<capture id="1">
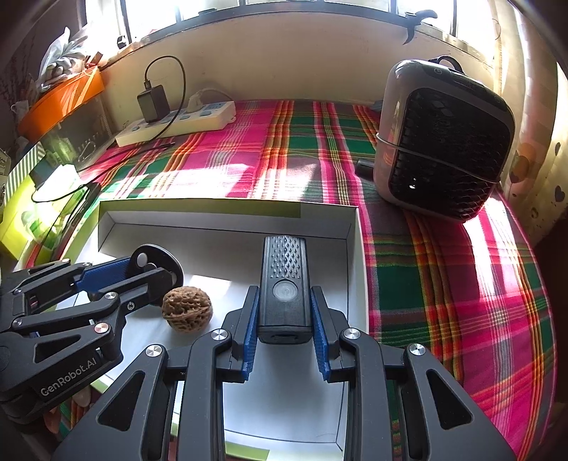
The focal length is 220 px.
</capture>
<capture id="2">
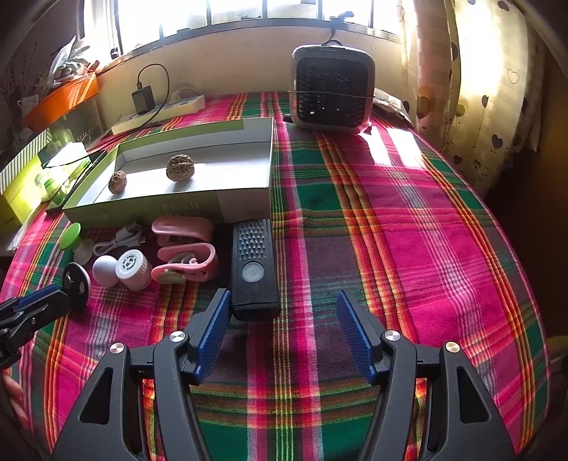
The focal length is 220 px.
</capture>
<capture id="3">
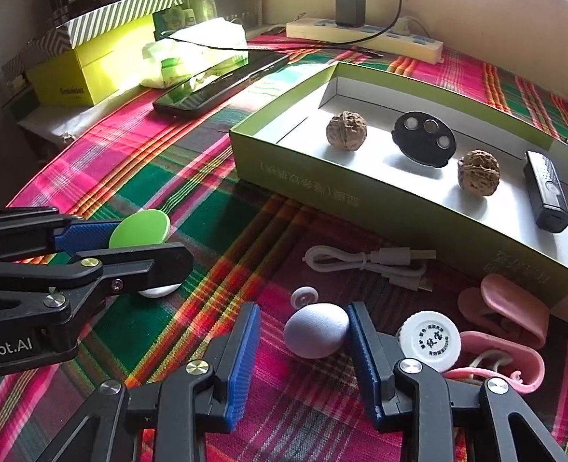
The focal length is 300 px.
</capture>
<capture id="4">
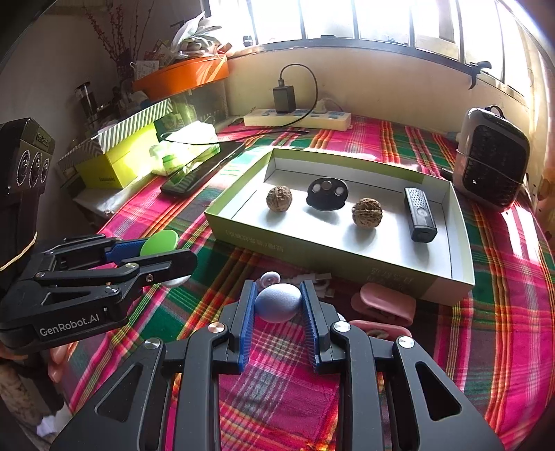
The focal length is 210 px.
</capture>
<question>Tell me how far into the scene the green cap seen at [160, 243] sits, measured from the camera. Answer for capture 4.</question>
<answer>About 13.8 cm from the camera.</answer>
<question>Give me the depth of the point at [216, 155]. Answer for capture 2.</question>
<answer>24.7 cm, roughly.</answer>
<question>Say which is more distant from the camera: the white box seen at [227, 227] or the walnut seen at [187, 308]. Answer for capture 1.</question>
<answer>The more distant is the white box.</answer>
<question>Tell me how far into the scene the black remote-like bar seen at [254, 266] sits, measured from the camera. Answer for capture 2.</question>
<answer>12.4 cm from the camera.</answer>
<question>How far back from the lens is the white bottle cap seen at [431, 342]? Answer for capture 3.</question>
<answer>Close to 9.7 cm.</answer>
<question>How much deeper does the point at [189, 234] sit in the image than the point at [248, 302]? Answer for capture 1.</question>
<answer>By about 6.9 cm.</answer>
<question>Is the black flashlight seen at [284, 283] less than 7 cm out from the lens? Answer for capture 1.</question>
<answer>No.</answer>
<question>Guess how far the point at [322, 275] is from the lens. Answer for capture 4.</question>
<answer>I'd say 15.3 cm.</answer>
